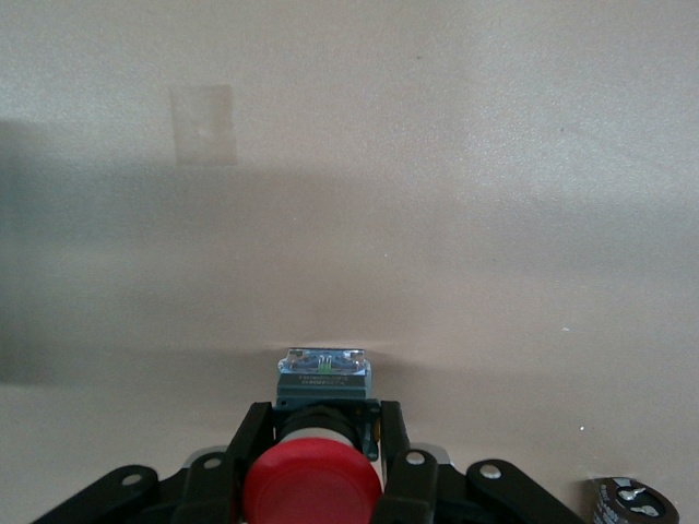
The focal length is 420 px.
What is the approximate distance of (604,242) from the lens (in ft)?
0.58

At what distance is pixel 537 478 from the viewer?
0.661ft

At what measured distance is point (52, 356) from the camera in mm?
182

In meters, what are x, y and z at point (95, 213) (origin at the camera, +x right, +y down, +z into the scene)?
(-0.104, -0.021, 0.169)

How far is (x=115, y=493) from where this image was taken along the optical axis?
0.10 metres

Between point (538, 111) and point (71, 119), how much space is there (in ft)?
0.59

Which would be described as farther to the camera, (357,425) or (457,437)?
(457,437)

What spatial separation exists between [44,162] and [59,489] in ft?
0.49

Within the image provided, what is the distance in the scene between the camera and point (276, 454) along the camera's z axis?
11.5 centimetres

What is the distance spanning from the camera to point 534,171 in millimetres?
169

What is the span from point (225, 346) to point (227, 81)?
0.353 ft

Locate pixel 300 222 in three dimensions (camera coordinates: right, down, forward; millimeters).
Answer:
(-21, -18, 172)

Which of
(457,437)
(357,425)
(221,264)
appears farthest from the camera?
(457,437)

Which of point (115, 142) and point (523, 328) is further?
point (523, 328)

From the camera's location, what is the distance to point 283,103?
0.16 m

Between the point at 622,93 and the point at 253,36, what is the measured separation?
0.14 m

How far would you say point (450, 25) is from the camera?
0.16m

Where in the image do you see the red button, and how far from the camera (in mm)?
[311, 488], 112 mm
